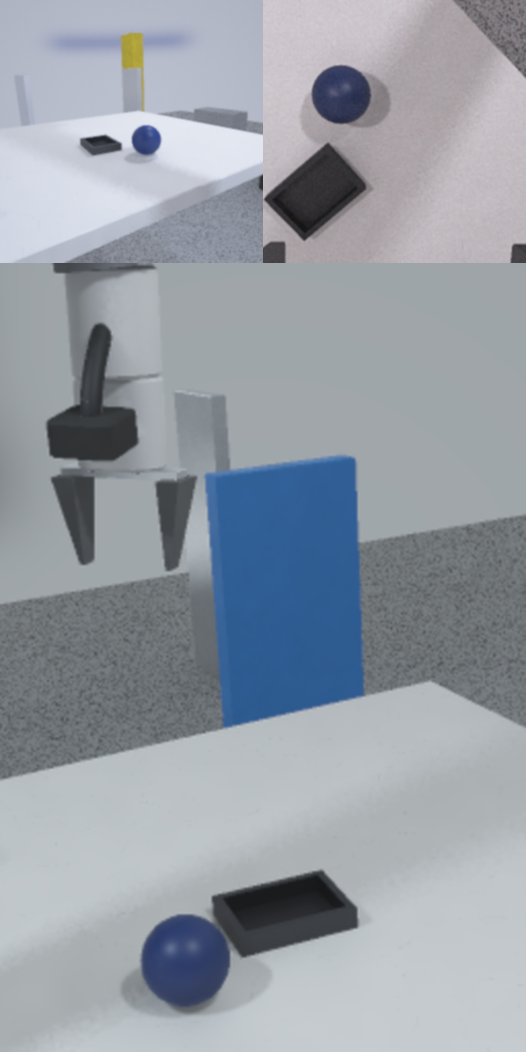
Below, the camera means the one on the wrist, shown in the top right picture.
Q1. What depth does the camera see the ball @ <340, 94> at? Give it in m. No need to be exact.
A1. It's about 0.34 metres away.

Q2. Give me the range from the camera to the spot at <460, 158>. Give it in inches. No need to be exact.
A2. 17 inches, roughly.

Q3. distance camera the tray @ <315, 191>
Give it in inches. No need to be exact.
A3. The camera is 17 inches from the tray @ <315, 191>.

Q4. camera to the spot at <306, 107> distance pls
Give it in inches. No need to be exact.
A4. It's 16 inches away.

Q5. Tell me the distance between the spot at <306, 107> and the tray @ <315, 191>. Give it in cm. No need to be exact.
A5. Roughly 11 centimetres.

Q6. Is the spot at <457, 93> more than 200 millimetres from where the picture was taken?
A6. yes

